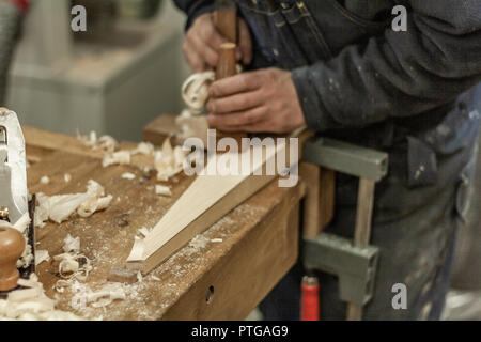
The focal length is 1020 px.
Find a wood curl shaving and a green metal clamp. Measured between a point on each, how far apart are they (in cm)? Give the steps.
Wood curl shaving: pixel (71, 204), depth ≈ 123.2 cm
Green metal clamp: pixel (343, 265), depth ≈ 145.0 cm
Difference in the image plane ≈ 36.5 cm
Depth difference = 145.0 − 123.2 = 21.8 cm
Total distance = √(difference in the image plane² + depth difference²) = √(36.5² + 21.8²) = 42.5 cm
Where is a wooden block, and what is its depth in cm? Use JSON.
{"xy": [200, 210], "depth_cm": 119.8}
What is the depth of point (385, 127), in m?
1.432
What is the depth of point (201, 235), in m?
1.195
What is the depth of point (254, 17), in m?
1.437
